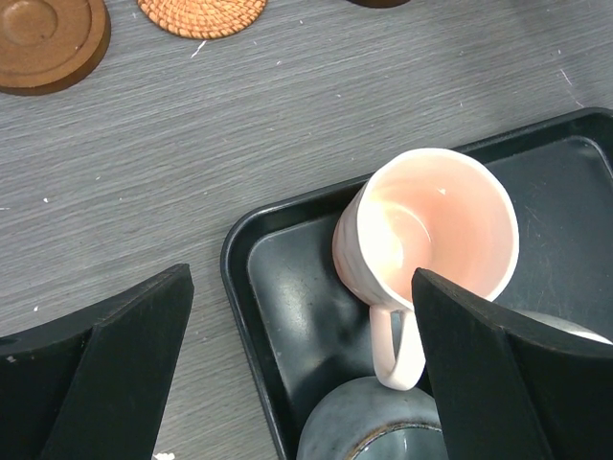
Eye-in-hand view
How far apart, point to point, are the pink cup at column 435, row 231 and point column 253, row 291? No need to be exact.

Measured point to point, the pink cup at column 435, row 231 and point column 253, row 291 are 13 cm apart.

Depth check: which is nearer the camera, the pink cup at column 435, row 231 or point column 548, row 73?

Comparing the pink cup at column 435, row 231 with point column 548, row 73, the nearer to the camera is the pink cup at column 435, row 231.

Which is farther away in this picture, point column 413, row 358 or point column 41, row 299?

Seen from the camera, of point column 413, row 358 and point column 41, row 299 the further one is point column 41, row 299.

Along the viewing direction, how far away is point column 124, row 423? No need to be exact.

The estimated depth of point column 124, row 423 from the camera is 9 cm.

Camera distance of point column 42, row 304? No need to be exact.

Point column 42, row 304 is at a depth of 24 cm.

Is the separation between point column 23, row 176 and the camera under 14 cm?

no

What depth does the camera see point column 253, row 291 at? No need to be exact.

Relative to the camera, point column 253, row 291 sits at a depth of 26 cm.

